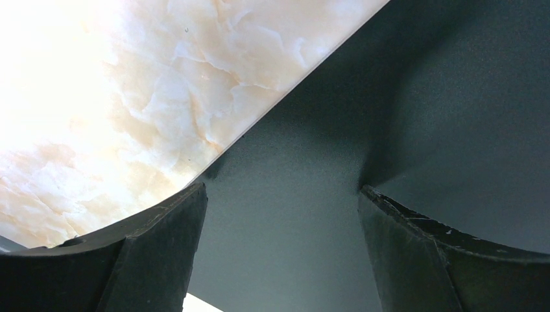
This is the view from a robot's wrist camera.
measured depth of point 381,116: 124 millimeters
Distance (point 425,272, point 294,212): 92 millimeters
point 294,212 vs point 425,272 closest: point 425,272
